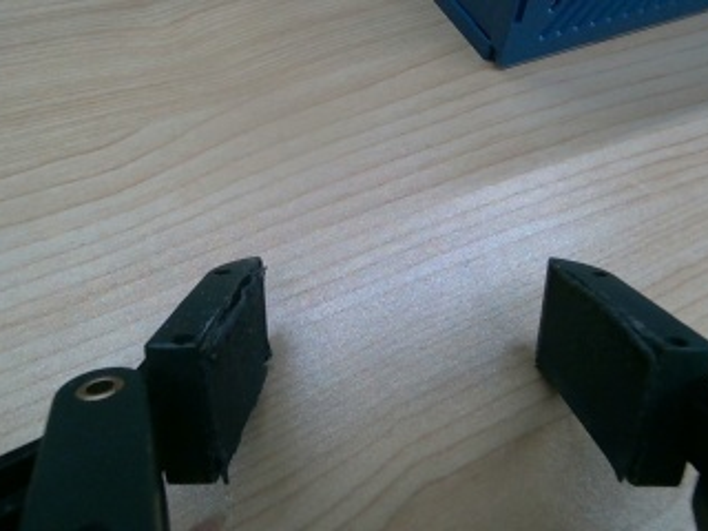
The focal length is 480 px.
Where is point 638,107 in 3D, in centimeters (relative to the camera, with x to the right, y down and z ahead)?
(8.7, -4.8, 14.5)

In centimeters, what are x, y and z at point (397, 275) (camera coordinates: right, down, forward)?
(1.0, 0.2, 11.6)

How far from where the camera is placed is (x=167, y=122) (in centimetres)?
14.2

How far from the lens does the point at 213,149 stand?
137 millimetres

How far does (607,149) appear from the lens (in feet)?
0.448

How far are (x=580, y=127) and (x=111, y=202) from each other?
0.441 feet

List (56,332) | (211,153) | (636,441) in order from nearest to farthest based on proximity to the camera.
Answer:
(636,441), (56,332), (211,153)

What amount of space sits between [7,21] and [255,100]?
0.328 ft

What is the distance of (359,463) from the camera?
0.095 meters

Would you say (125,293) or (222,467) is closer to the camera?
(222,467)

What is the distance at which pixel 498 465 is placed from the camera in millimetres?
95

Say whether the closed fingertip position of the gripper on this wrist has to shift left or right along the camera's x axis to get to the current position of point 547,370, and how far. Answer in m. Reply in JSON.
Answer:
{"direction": "right", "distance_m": 0.031}

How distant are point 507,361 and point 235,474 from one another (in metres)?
0.062

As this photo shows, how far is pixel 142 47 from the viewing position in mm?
160

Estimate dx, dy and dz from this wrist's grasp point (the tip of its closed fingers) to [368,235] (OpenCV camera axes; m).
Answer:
(-0.007, -0.015, 0.009)

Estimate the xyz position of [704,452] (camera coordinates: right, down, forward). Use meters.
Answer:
(0.045, 0.024, 0.061)

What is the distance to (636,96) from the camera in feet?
0.485

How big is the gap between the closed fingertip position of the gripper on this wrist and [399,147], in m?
0.048

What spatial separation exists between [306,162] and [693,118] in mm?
117

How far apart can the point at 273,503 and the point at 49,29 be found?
0.172 m

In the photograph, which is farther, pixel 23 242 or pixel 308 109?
pixel 308 109

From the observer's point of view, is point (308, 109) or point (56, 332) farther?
point (308, 109)

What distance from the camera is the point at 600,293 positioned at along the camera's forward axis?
75 mm

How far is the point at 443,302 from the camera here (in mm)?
113

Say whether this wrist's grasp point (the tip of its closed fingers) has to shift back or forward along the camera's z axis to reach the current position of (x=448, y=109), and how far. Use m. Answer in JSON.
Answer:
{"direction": "forward", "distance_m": 0.031}

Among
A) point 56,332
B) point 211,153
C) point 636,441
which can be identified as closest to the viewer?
point 636,441

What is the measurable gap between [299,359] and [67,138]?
98 mm
